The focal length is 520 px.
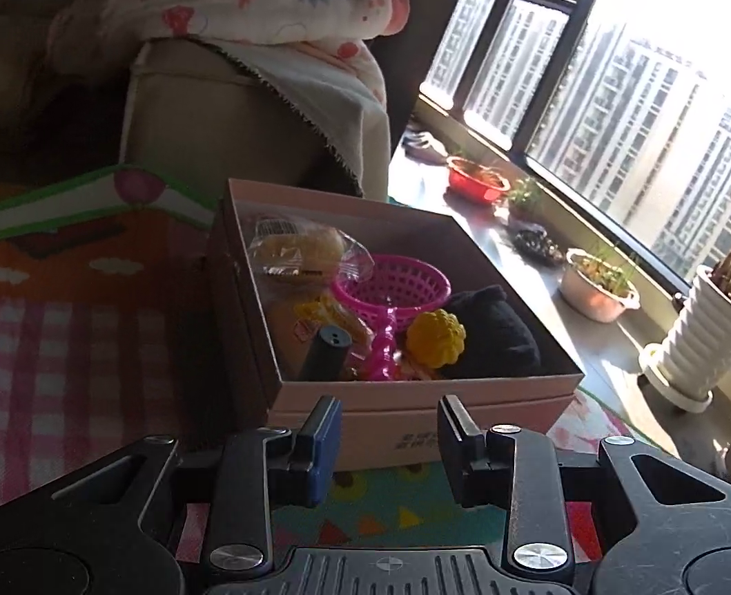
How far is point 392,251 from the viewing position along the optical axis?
428mm

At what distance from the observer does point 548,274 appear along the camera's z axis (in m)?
2.046

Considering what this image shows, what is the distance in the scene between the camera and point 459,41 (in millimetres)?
3173

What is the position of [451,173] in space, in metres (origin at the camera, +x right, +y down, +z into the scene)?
(0.426, -0.616, 2.487)

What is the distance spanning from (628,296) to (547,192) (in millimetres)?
756

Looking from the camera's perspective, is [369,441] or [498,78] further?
[498,78]

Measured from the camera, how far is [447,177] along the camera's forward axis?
8.579ft

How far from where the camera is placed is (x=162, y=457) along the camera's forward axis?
86 millimetres

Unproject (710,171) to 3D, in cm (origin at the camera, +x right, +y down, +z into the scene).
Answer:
(148.9, -53.5, 182.3)

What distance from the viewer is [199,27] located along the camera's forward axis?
0.419 metres

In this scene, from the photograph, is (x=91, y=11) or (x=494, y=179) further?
(x=494, y=179)

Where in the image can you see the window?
(628,54)

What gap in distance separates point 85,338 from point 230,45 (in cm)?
31.0

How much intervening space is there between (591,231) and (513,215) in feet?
1.233

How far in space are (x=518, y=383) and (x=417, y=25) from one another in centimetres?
89.8

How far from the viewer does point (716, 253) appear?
1.824 meters

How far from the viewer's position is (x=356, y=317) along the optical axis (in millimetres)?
311

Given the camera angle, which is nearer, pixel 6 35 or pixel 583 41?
pixel 6 35
